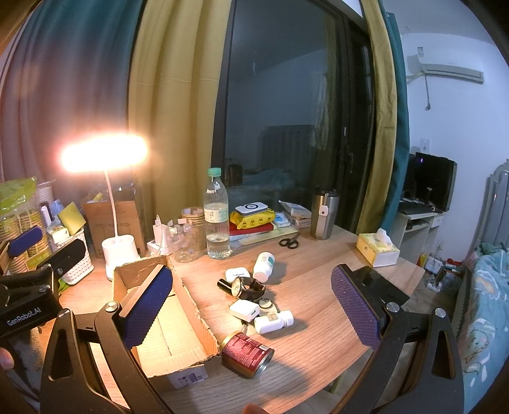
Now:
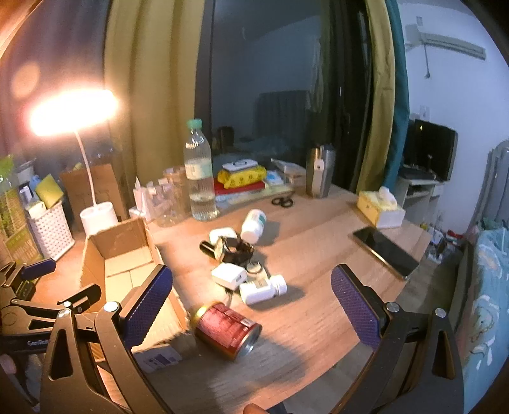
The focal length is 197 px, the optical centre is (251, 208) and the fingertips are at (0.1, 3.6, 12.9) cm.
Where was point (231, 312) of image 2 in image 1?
[251, 339]
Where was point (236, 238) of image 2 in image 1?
[249, 277]
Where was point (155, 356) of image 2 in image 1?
[188, 375]
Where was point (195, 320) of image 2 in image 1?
[222, 346]
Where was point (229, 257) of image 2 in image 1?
[245, 295]
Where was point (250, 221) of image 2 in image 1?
[261, 263]
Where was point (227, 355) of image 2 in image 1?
[246, 373]
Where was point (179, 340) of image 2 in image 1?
[211, 361]
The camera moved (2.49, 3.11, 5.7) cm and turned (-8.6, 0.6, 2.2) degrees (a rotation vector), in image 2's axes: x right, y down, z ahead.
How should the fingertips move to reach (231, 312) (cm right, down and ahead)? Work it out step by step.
Same point in image 1: (251, 339)
Lens distortion: too large to triangulate
Depth: about 19.2 cm
Right of the camera: about -2.2 cm
Down from the camera: about 11.3 cm
From the fingertips = (right, down, depth) - fingertips = (-2.2, 11.3, 19.2) - (0.1, 3.6, 12.9) = (-2.3, 7.7, 6.3) cm
Would closing now pinch that exact spot? no
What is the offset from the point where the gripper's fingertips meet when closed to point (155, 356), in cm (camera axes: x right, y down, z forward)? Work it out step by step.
Same point in image 1: (188, 375)
Lens distortion: too large to triangulate
Depth: about 13.7 cm
Right of the camera: about -9.7 cm
Down from the camera: about 14.9 cm
From the fingertips = (right, down, depth) - fingertips = (-9.7, 14.9, 13.7) - (0.1, 3.6, 12.9) = (-9.8, 11.3, 0.8) cm
Would closing now pinch that exact spot? no
